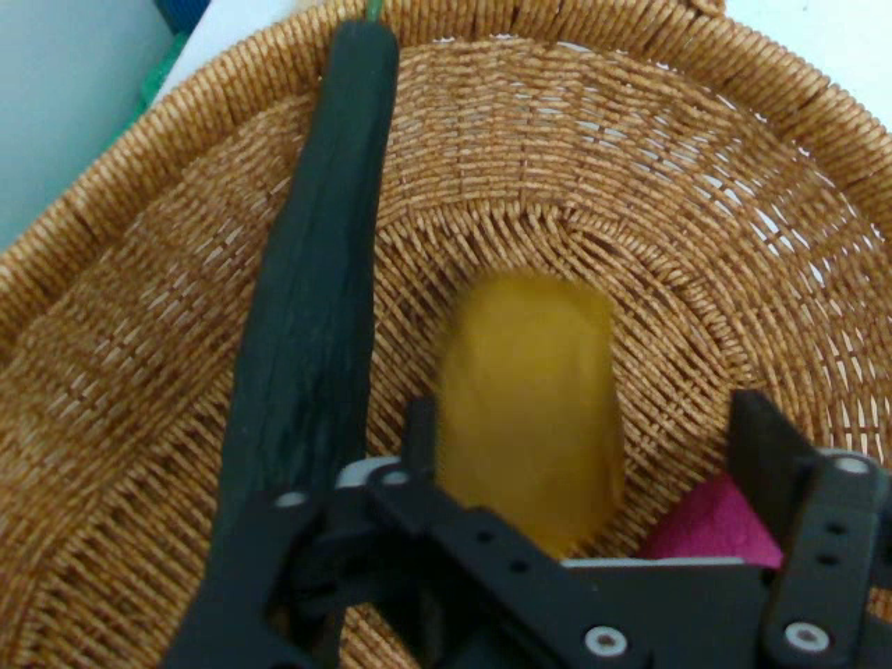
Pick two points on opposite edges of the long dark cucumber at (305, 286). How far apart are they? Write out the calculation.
Physical size ≈ 2.8 cm
Opposite edges: (258, 281), (370, 293)
Apparent size = √((370 - 258)² + (293 - 281)²) = 113 px
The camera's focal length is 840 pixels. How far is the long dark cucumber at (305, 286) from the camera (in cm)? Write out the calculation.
Depth = focal length · physical size / apparent size = 840 · 2.8 / 113 = 20.8 cm
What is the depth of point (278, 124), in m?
0.249
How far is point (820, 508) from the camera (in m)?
0.124
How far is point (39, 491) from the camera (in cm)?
25.4
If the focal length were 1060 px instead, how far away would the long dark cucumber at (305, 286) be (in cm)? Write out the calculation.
Depth = focal length · physical size / apparent size = 1060 · 2.8 / 113 = 26.3 cm
